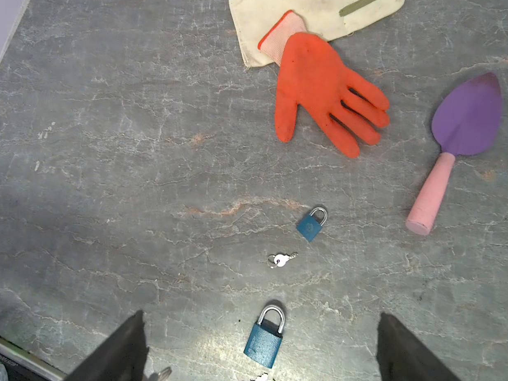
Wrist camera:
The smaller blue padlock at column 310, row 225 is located 26.3 cm from the end effector's fingertips.
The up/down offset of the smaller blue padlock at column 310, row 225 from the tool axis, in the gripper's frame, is 12.6 cm down.
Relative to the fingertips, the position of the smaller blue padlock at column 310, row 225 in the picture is higher.
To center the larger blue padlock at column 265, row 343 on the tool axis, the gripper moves 0.8 cm right and 23.0 cm down.
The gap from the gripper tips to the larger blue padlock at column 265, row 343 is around 27.3 cm.
